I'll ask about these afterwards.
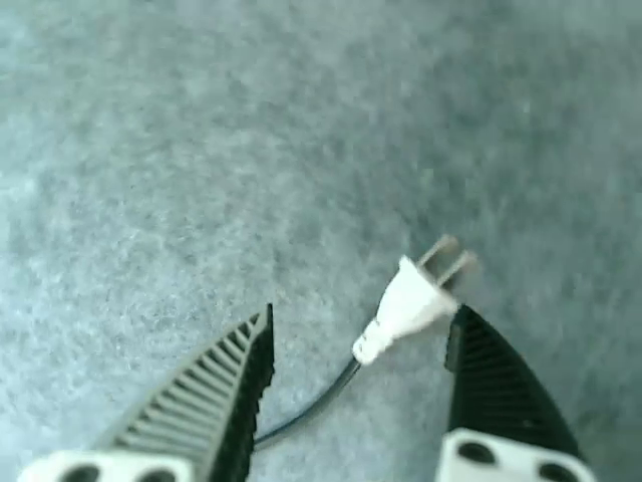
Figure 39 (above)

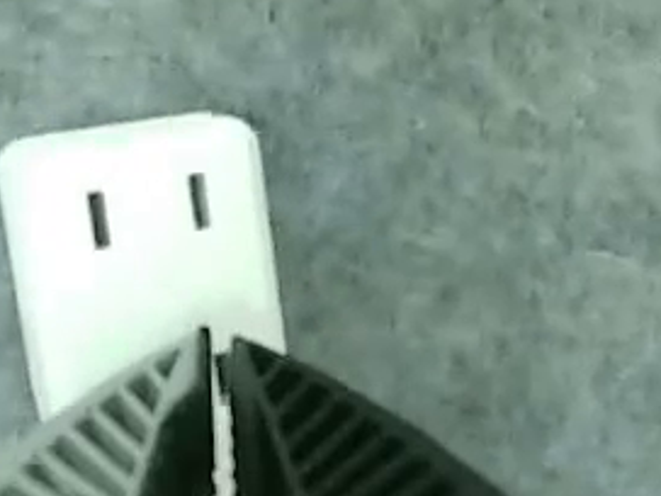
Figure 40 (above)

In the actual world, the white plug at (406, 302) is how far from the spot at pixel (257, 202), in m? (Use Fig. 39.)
0.064
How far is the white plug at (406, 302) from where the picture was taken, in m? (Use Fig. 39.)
0.156
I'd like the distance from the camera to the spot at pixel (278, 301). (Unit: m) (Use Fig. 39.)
0.171
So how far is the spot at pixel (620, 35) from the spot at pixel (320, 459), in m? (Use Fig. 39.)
0.185
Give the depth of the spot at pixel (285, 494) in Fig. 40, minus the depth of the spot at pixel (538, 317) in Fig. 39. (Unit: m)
-0.060
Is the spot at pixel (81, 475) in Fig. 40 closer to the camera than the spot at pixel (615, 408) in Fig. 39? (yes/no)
Yes.
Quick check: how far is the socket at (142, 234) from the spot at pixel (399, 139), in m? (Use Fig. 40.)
0.049
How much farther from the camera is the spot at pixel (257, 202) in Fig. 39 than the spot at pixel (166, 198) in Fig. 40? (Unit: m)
0.029
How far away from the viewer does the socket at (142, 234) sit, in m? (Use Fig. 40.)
0.136
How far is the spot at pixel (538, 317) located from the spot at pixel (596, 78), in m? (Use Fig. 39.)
0.083
